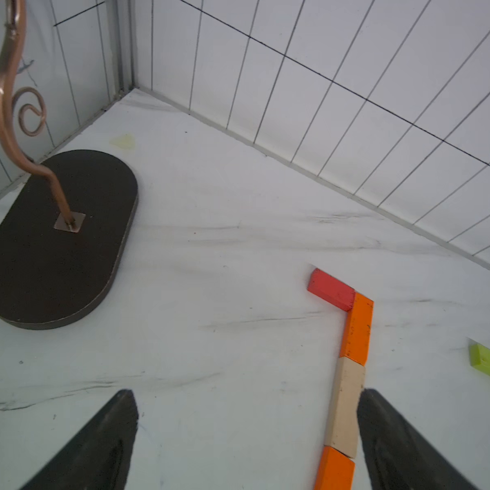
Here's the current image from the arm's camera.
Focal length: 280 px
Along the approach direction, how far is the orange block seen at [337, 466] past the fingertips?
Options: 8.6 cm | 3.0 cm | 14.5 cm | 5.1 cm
8.6 cm
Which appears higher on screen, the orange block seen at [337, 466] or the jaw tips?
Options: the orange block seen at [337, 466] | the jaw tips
the jaw tips
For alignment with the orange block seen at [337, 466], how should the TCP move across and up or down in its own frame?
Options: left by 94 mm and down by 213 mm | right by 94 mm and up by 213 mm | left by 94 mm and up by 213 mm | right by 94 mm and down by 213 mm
right by 94 mm and down by 213 mm
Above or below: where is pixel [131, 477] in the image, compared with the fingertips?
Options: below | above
below
